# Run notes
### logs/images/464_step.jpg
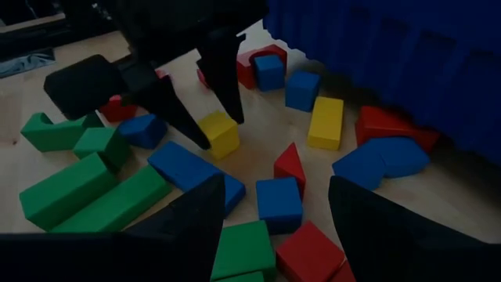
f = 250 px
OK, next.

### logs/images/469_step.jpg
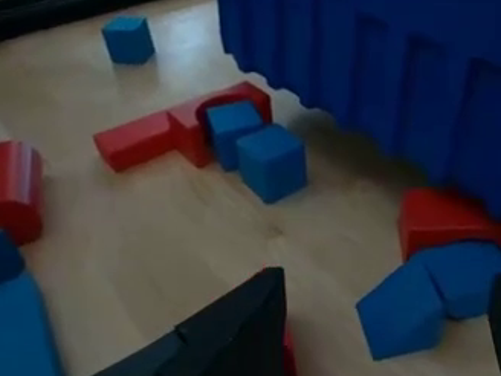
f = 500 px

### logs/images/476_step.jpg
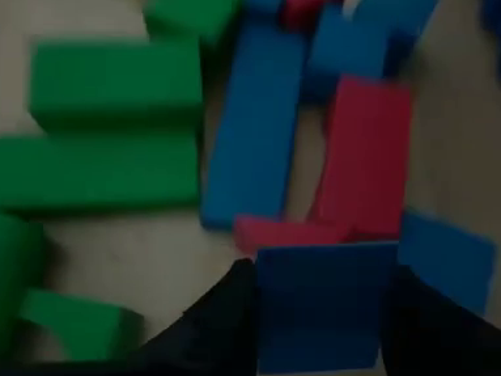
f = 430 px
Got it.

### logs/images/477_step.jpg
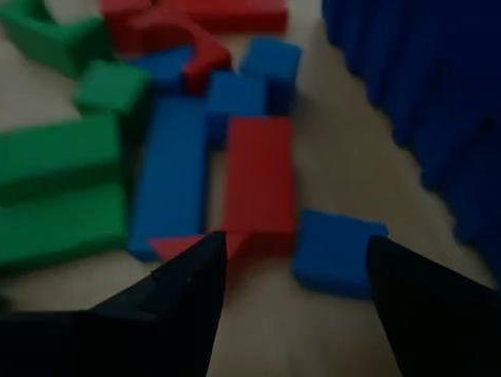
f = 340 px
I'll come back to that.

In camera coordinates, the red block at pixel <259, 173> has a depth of 152 mm.
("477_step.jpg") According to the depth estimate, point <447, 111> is 149 mm from the camera.
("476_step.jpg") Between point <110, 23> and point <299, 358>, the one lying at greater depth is point <110, 23>.
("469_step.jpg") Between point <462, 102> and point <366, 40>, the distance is 59 mm.
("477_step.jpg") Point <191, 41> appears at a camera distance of 201 mm.
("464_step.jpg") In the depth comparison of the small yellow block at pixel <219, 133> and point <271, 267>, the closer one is point <271, 267>.
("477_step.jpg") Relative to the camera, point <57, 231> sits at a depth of 151 mm.
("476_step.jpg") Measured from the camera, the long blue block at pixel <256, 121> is 171 mm away.
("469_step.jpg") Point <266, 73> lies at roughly 307 mm from the camera.
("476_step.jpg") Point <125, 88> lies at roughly 155 mm from the camera.
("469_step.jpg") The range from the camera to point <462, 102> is 193 mm.
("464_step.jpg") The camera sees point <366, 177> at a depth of 198 mm.
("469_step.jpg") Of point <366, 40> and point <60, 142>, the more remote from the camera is point <60, 142>.
